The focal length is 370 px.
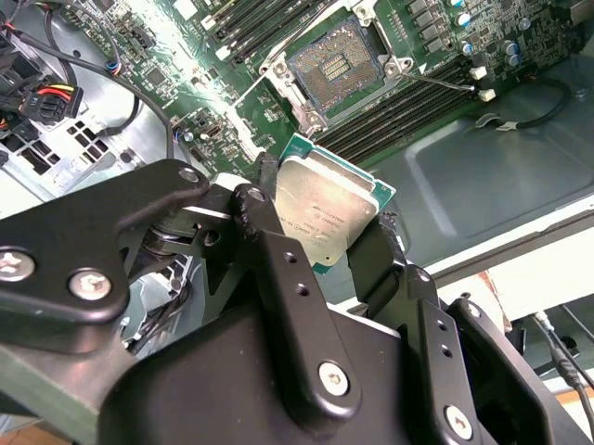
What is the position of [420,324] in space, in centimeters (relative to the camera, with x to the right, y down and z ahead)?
(3.2, 2.7, 9.4)

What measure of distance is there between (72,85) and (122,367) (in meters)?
0.274

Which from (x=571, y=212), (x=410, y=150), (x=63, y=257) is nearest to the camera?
(x=63, y=257)

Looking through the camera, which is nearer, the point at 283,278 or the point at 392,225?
the point at 283,278

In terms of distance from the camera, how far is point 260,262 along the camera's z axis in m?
0.086

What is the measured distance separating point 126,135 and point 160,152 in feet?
0.104

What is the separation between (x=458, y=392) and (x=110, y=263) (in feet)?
0.243

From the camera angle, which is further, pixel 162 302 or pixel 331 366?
pixel 162 302

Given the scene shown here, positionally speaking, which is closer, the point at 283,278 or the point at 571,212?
the point at 283,278

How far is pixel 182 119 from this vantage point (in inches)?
12.19

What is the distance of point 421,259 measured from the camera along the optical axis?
220 millimetres

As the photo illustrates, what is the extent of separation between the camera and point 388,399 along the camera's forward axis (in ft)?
0.244

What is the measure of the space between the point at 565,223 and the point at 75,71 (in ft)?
1.180

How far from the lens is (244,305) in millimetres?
80

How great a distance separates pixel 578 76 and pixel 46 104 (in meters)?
0.342

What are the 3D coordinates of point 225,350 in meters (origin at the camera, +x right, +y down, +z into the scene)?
(-0.013, 0.024, 0.066)

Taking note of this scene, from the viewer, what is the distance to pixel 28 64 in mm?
235

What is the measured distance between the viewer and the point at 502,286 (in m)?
0.446

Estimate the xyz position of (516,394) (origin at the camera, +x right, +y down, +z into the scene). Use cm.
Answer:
(5.4, 4.3, 9.0)

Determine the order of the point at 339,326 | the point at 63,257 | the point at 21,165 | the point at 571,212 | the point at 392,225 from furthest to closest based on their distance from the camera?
the point at 21,165 > the point at 571,212 > the point at 392,225 > the point at 339,326 > the point at 63,257

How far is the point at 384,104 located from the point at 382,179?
61mm

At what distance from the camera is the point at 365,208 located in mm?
142

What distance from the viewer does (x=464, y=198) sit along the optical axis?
9.44 inches
